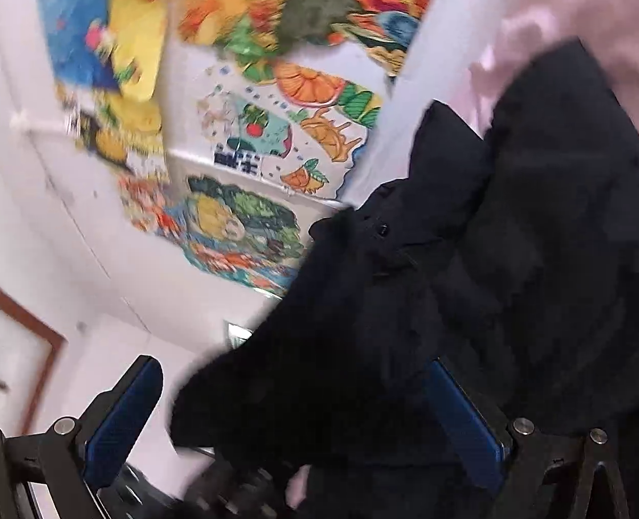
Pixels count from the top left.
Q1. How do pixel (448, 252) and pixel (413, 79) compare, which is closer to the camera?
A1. Pixel (448, 252).

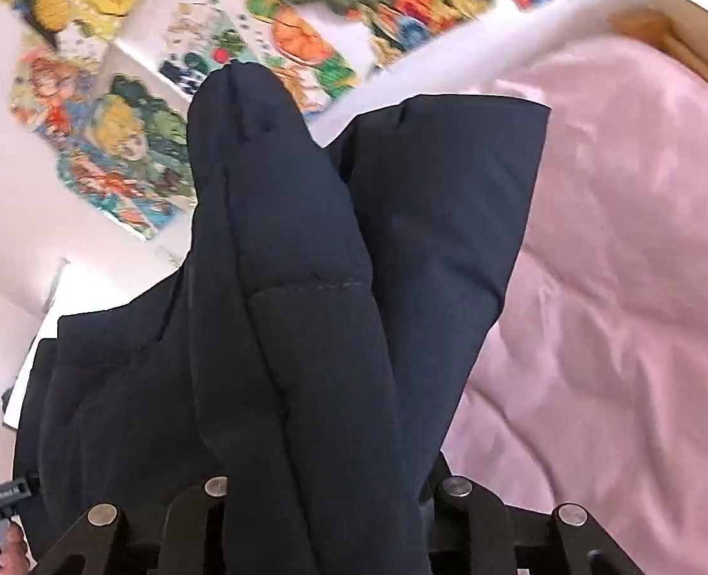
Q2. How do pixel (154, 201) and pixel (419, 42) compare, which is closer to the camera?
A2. Pixel (419, 42).

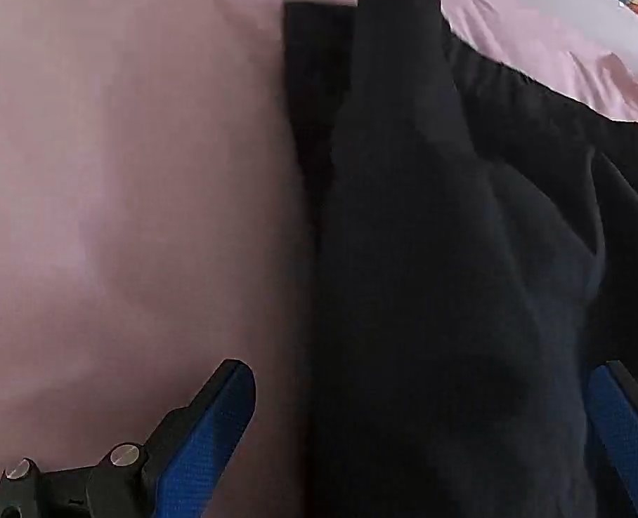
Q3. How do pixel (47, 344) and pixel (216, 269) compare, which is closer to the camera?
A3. Pixel (47, 344).

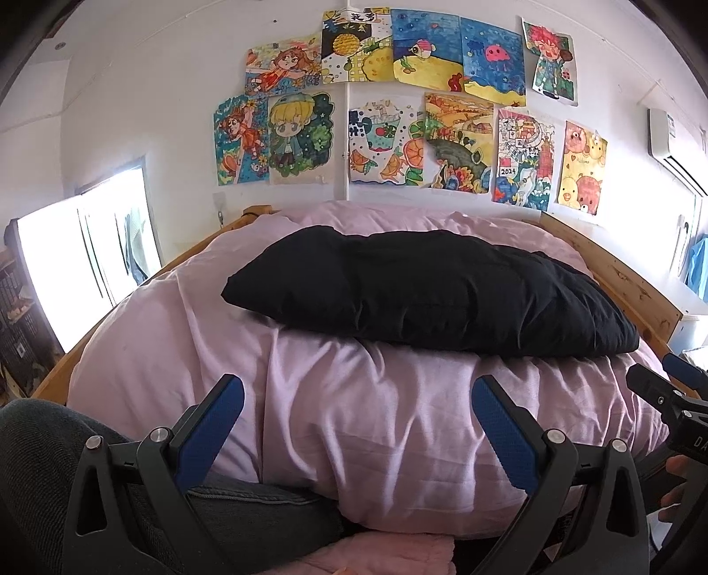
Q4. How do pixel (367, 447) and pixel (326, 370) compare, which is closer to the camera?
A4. Pixel (367, 447).

